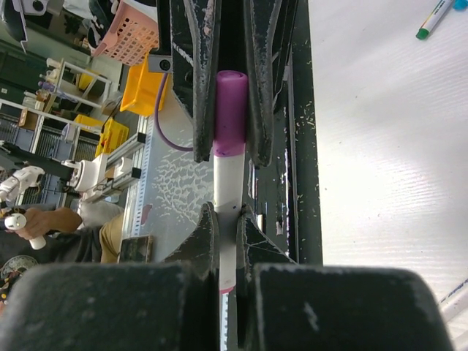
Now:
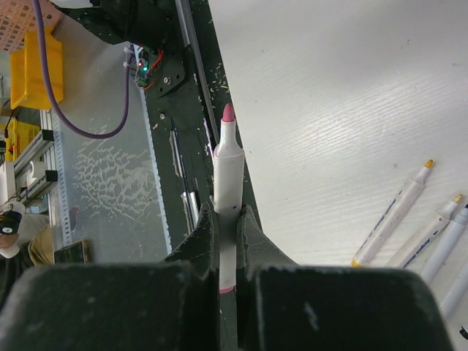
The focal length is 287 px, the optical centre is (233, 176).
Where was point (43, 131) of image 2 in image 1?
[138, 134]
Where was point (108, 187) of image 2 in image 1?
[182, 193]
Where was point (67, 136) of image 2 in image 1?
[156, 142]
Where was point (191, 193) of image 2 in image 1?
[259, 215]
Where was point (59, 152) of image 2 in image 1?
[147, 154]
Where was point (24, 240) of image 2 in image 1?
[98, 223]
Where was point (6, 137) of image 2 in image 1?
[102, 132]
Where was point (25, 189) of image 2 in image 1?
[112, 179]
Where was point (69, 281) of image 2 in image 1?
on the gripper
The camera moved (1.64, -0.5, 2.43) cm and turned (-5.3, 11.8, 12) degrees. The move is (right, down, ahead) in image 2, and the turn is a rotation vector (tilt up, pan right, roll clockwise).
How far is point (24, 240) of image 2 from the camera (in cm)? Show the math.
In image 1: (98, 223)
Lens distortion: small
Corrected for the turn = (98, 223) rotated by (5.3, -11.8, -12) degrees = (32, 237)
Shift in x = 32 − 24 = 8 px, too small to triangulate
Depth ≈ 98.6 cm
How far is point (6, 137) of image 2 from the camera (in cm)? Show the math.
In image 1: (102, 132)
Lens distortion: small
Corrected for the turn = (102, 132) rotated by (5.3, -11.8, -12) degrees = (9, 136)
Shift in x = 9 − 6 = 3 px, too small to triangulate
Depth ≈ 310.6 cm
